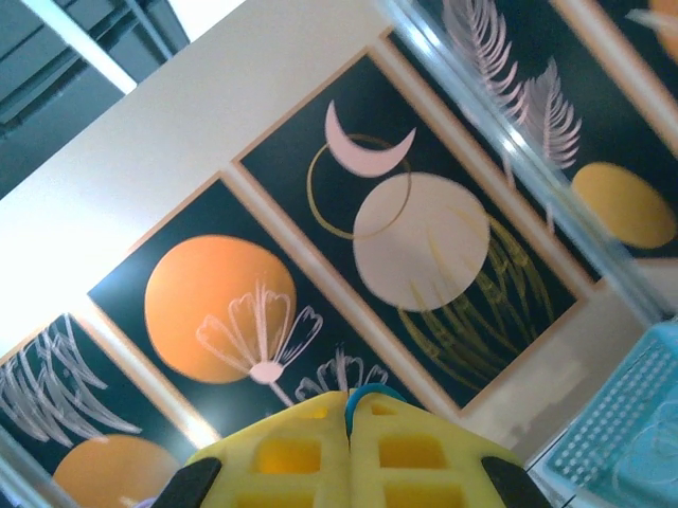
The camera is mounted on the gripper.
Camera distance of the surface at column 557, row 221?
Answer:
78.5 cm.
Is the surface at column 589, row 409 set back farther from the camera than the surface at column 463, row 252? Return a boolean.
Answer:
False
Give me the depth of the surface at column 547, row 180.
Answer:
75.8 cm.
